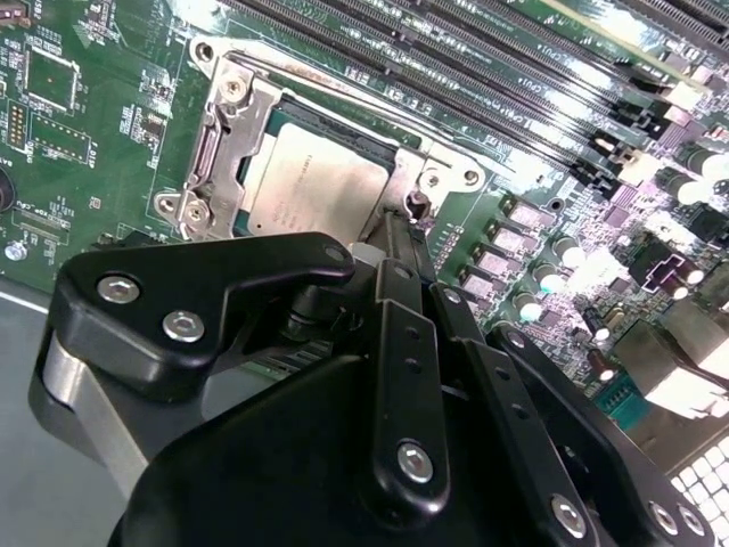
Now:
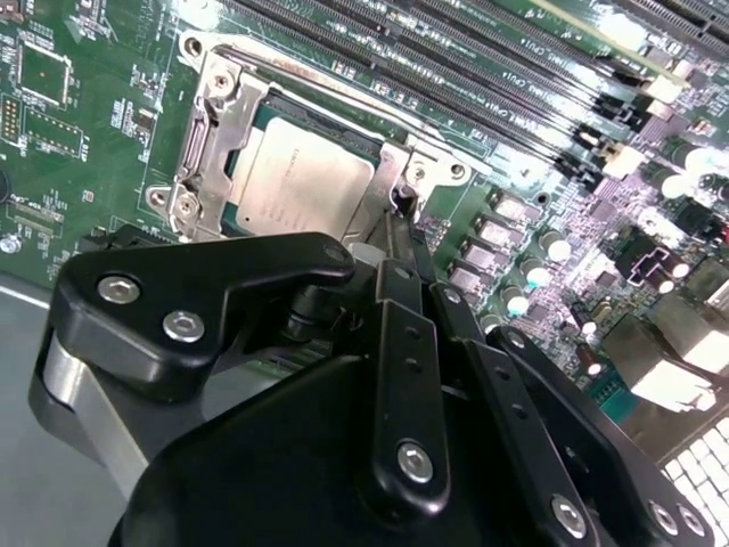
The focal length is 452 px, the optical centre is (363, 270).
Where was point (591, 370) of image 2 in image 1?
[603, 377]
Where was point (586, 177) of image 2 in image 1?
[602, 184]
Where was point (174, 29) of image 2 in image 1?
[185, 34]
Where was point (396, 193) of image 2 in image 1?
[410, 199]
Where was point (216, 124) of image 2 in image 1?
[228, 131]
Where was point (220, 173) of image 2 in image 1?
[232, 180]
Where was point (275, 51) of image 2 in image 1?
[287, 57]
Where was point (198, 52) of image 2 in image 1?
[209, 58]
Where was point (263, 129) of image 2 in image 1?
[276, 135]
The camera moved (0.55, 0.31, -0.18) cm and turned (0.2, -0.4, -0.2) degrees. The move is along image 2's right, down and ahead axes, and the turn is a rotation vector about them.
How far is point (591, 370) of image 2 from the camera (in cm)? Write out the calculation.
In image 1: (603, 377)
Lens distortion: small
With the camera's turn undone = (603, 377) rotated by (-0.2, 0.4, 0.2) degrees = (607, 380)
Shift in x = 607 - 591 = 16 px
Pixels from centre = 607 - 363 = 244 px
Depth = (focal length * move right - pixels from centre * move ahead) / shift = (452 * 0.55 - 244 * (-0.18)) / 16 = (248.6 - (-43.92)) / 16 = 292.52 / 16 = 18.3 cm
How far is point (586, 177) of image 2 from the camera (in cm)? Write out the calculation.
In image 1: (602, 184)
Lens distortion: small
With the camera's turn undone = (602, 184) rotated by (-0.2, 0.4, 0.2) degrees = (606, 186)
Shift in x = 606 - 586 = 20 px
Pixels from centre = 606 - 363 = 243 px
Depth = (focal length * move right - pixels from centre * move ahead) / shift = (452 * 0.55 - 243 * (-0.18)) / 20 = (248.6 - (-43.74)) / 20 = 292.34 / 20 = 14.6 cm
